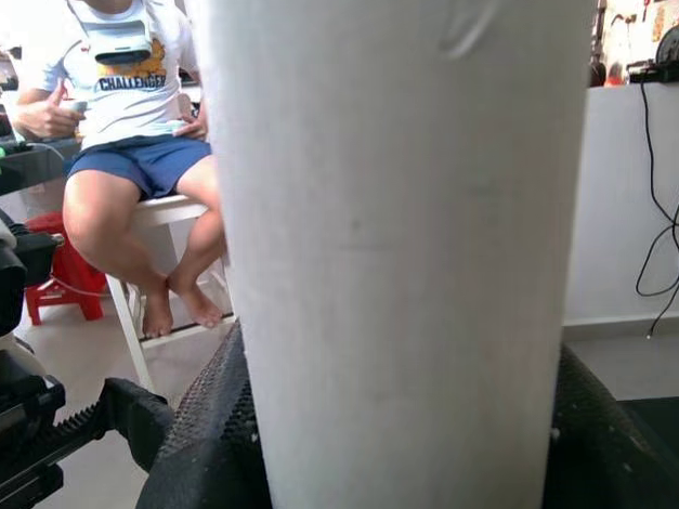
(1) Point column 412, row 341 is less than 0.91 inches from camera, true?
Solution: No.
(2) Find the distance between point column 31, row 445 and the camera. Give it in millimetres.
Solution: 176 millimetres.
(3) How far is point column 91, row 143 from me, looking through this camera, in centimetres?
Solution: 108.9 centimetres.
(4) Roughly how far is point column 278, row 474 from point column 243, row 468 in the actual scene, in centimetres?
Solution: 0.5 centimetres.
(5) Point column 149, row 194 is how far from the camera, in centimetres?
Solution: 102.9 centimetres.
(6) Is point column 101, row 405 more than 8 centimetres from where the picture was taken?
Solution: Yes.
